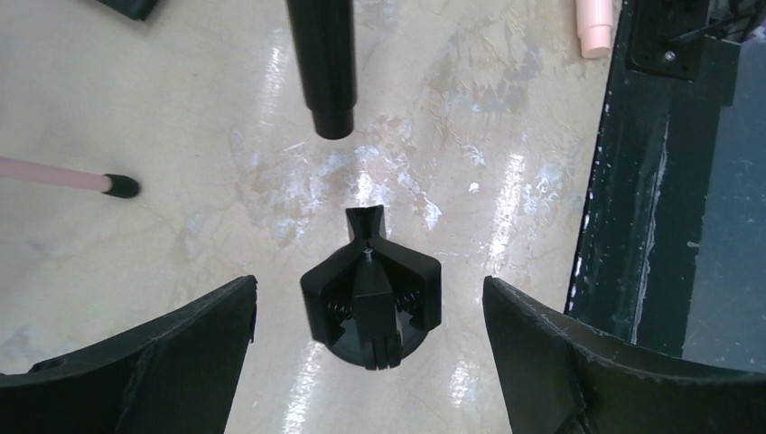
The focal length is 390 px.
### Should the hand be moved left or right to match up with the pink tube at pixel (17, 169)? Answer in JSON.
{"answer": "left"}

### What is the projected distance from the fingertips to the pink tube at pixel (17, 169) along the approach direction (millimeters)? Answer in JSON.
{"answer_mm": 118}

